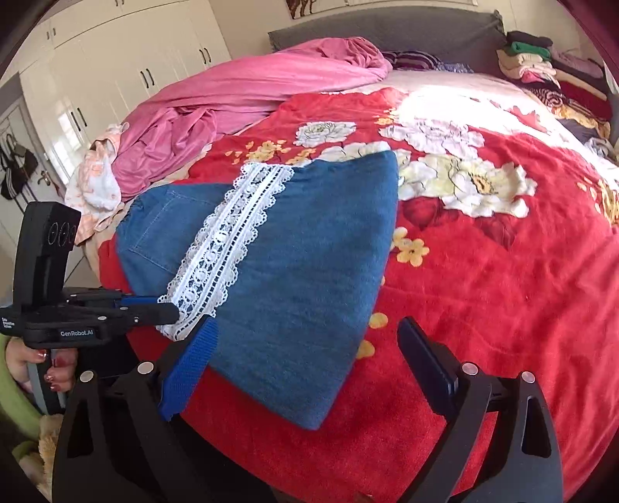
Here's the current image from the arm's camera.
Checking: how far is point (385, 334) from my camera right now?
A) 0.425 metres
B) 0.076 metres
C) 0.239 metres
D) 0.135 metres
D)

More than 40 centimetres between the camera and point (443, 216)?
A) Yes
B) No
B)

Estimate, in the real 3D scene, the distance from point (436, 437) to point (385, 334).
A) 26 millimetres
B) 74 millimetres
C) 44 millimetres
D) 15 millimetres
B)

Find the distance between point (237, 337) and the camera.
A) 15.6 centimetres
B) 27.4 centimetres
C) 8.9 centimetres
A)

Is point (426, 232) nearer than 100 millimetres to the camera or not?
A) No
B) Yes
A)

